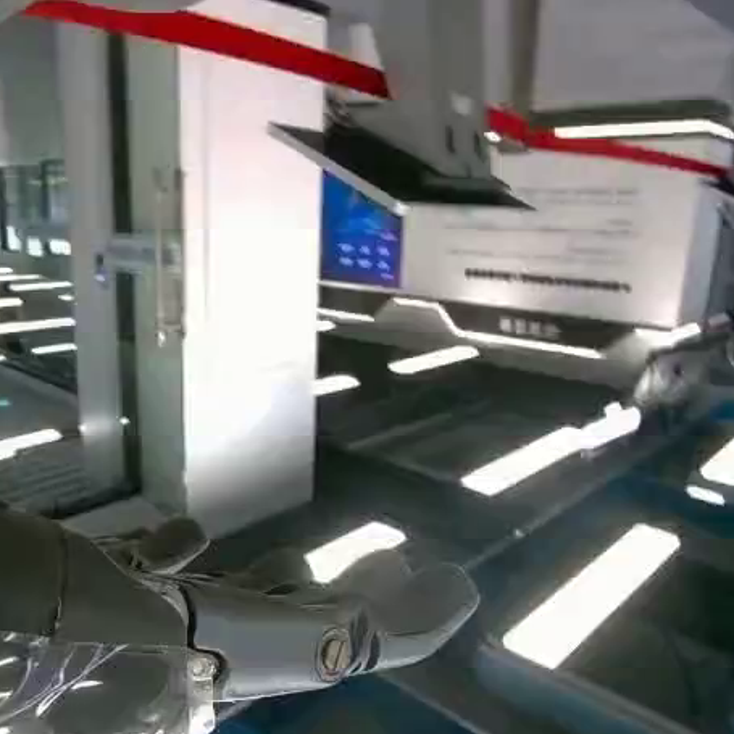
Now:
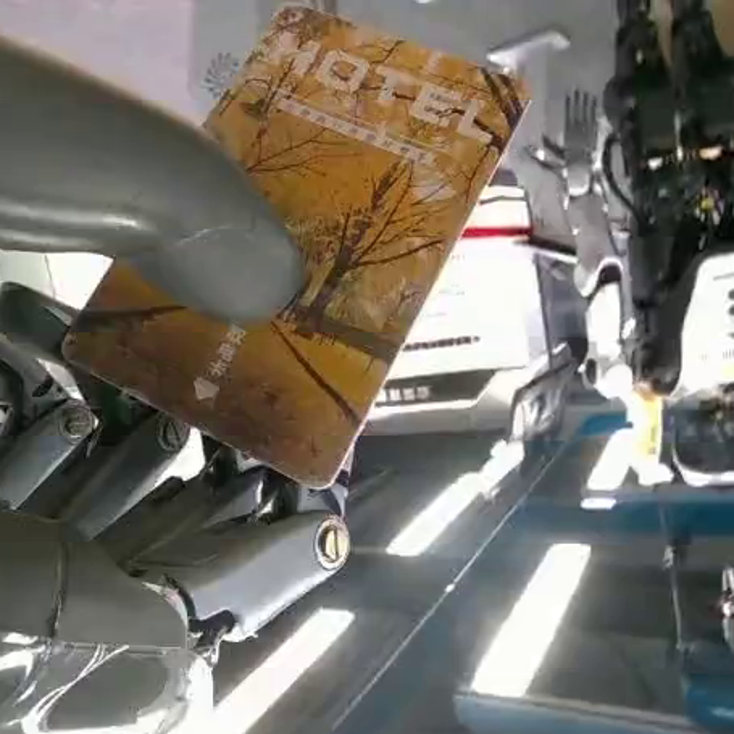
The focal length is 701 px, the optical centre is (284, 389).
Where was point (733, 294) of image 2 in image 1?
out of view
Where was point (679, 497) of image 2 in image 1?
out of view
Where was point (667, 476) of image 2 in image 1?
out of view
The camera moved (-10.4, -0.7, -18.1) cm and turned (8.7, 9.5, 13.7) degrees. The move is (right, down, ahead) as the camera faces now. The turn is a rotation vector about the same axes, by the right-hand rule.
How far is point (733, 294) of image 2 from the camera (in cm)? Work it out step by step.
Same point in image 1: out of view, so can't triangulate
Depth ~ 189.6 cm
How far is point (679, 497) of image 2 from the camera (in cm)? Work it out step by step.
Same point in image 1: out of view, so can't triangulate
Depth ~ 403.7 cm
